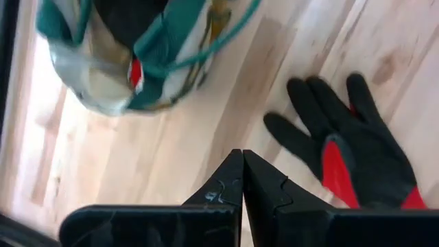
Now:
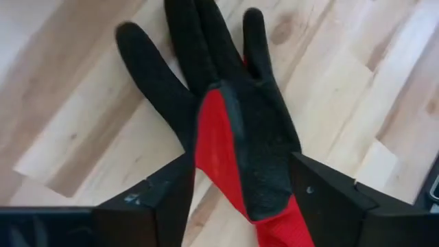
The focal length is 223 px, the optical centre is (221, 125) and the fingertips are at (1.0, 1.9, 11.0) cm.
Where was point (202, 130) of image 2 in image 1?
[325, 165]
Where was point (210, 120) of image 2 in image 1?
[330, 159]
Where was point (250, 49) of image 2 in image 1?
[354, 101]
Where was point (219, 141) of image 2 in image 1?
[338, 171]
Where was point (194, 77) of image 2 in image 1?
[315, 131]
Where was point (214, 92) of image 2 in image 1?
[330, 142]
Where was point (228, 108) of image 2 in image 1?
[341, 151]
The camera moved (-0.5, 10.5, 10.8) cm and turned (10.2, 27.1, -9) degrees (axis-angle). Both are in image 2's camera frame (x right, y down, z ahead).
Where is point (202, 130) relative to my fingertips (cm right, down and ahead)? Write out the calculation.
Same point in image 1: (325, 165)
Lens distortion: small
With the camera's turn undone = (325, 165) rotated by (-10.2, -27.1, 9) degrees = (205, 210)
Shift in y = 210 - 130 = 80 px
Pixels from centre = 210 - 125 = 85 px
Depth = (focal length × move down - pixels from centre × move ahead) / shift = (223 × 10.5 - 85 × 10.8) / 80 = (2341.5 - 918) / 80 = 1423.5 / 80 = 17.8 cm
Right of the camera = (x - centre x) × depth / focal length = (202 - 221) × 17.8 / 223 = -1.5 cm
Down from the camera = (y - centre y) × depth / focal length = (130 - 125) × 17.8 / 223 = 0.4 cm
From the fingertips = (right, down, depth) - fingertips = (-1.5, 0.4, 17.8) - (1.0, 1.9, 11.0) = (-2.5, -1.5, 6.8) cm
Between the fingers? no
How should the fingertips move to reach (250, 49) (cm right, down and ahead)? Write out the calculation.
Same point in image 1: (354, 101)
Lens distortion: small
With the camera's turn undone = (354, 101) rotated by (-10.2, -27.1, 9) degrees = (235, 152)
Shift in y = 152 - 49 = 103 px
Pixels from centre = 152 - 125 = 27 px
Depth = (focal length × move down - pixels from centre × move ahead) / shift = (223 × 10.5 - 27 × 10.8) / 103 = (2341.5 - 291.6) / 103 = 2049.9 / 103 = 19.9 cm
Right of the camera = (x - centre x) × depth / focal length = (250 - 221) × 19.9 / 223 = 2.6 cm
Down from the camera = (y - centre y) × depth / focal length = (49 - 125) × 19.9 / 223 = -6.8 cm
From the fingertips = (right, down, depth) - fingertips = (2.6, -6.8, 19.9) - (1.0, 1.9, 11.0) = (1.6, -8.7, 8.9) cm
Between the fingers? no
